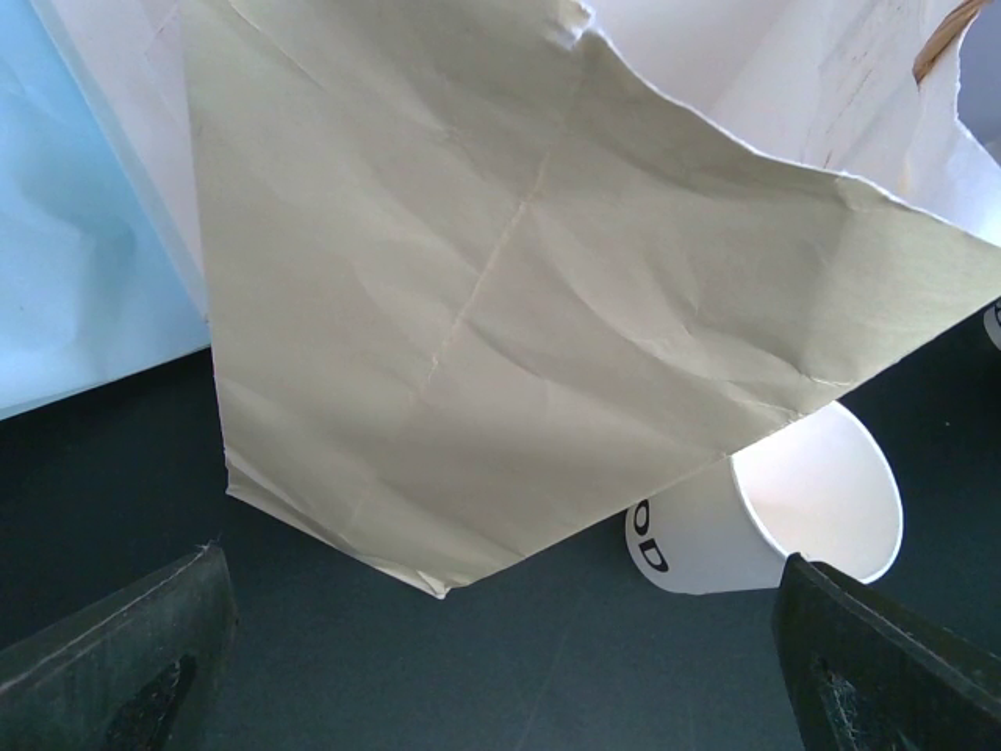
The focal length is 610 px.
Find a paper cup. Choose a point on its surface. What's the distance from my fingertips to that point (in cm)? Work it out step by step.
Where the fingertips would meet: pixel (506, 591), depth ≈ 9.6 cm
Paper cup: pixel (810, 492), depth ≈ 28.8 cm
Forward = object depth − fingertip depth = 28.8 − 9.6 = 19.2 cm
Right of the fingertips ≈ 14.5 cm
Down from the fingertips ≈ 2.0 cm
Distance = √(forward² + right² + down²) = √(19.2² + 14.5² + 2.0²) = 24.1 cm
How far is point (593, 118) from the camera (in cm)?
7.0
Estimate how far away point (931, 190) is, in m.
0.08
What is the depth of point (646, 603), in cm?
32.3
